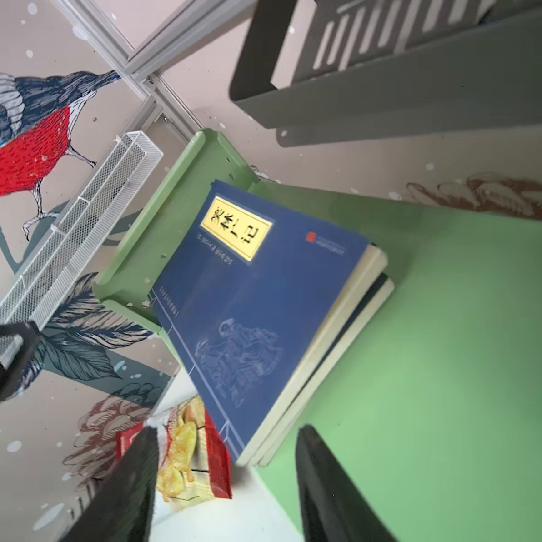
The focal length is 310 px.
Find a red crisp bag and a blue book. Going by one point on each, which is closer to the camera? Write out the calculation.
Red crisp bag: at (196, 458), depth ≈ 49.9 cm
Blue book: at (266, 279), depth ≈ 19.9 cm
Comparison: 19.9 < 49.9
Closer: blue book
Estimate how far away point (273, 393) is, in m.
0.16
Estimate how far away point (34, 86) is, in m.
0.51
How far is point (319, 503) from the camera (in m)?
0.07
